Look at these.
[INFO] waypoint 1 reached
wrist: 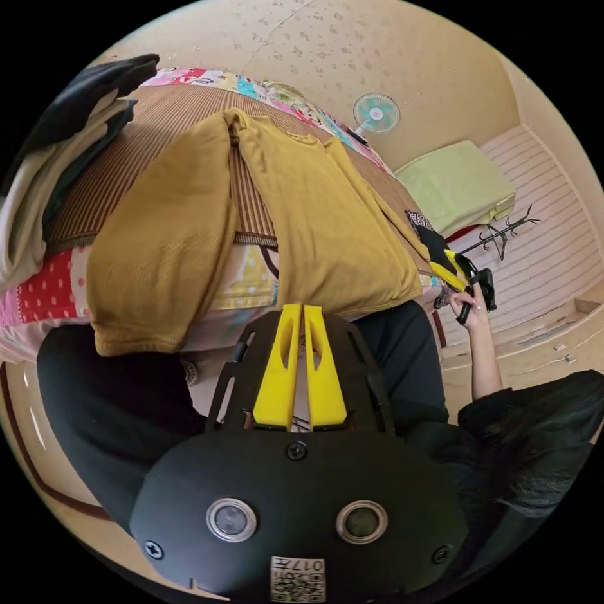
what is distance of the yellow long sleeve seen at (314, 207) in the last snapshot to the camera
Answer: 296 millimeters
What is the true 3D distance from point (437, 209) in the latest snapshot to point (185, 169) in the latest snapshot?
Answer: 2342 millimeters
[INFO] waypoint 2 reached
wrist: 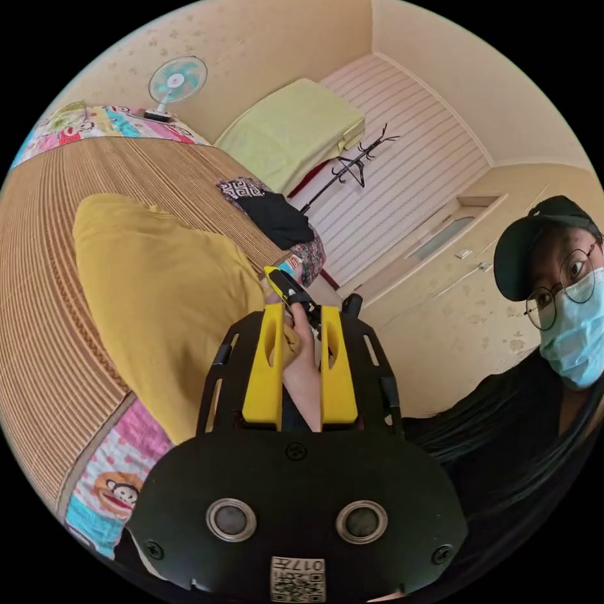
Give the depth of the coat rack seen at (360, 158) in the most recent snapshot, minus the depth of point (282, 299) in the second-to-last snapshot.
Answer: 1429 millimeters
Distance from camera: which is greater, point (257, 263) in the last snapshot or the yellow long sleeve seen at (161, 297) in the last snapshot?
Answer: point (257, 263) in the last snapshot
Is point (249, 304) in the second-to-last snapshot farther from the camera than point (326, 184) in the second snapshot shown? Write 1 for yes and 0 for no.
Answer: 0
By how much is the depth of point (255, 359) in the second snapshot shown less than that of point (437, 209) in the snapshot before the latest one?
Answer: 1475 millimeters
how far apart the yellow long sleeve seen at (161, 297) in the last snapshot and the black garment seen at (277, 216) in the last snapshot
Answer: 544 millimeters
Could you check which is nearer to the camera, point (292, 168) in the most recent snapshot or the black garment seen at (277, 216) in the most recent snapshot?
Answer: the black garment seen at (277, 216) in the most recent snapshot
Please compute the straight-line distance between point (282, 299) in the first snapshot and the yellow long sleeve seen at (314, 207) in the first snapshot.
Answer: 181 millimeters
